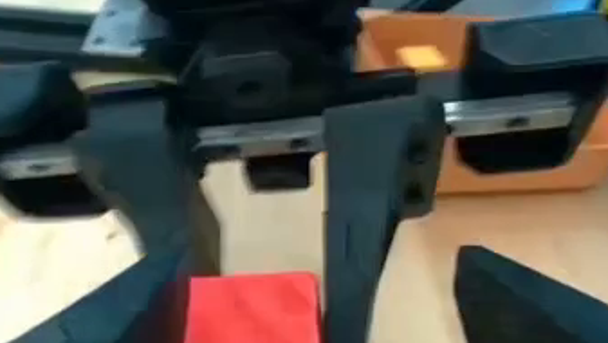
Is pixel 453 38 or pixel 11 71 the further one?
pixel 453 38

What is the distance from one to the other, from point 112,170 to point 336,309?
0.217 feet

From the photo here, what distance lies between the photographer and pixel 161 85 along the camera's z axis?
0.163 m

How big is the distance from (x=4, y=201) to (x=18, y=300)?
0.154 m

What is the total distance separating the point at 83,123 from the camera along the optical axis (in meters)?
0.163

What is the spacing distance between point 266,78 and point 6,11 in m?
0.483

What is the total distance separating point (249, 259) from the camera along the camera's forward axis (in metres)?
0.360

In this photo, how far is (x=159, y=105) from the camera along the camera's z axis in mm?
157

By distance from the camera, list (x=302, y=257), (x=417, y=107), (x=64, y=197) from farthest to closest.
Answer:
(x=302, y=257)
(x=64, y=197)
(x=417, y=107)

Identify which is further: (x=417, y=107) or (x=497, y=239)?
(x=497, y=239)

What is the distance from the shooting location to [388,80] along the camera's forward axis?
16.5 cm

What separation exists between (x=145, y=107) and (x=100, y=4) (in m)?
0.491

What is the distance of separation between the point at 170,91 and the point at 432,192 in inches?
3.13

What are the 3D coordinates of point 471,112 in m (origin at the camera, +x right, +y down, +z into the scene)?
(0.045, -0.016, 0.163)

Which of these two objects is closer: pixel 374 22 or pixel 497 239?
pixel 497 239

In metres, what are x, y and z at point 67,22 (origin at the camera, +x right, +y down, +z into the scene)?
(-0.222, -0.139, 0.535)

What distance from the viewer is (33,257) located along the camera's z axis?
335 millimetres

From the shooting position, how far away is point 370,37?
1.537ft

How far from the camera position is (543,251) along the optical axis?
0.403 m

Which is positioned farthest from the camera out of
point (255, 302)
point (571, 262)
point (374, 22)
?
point (374, 22)

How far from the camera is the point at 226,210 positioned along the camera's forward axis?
0.390m

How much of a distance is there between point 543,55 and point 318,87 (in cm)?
5.6

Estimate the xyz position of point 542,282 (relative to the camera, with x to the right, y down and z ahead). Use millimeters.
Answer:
(36, 17, 89)
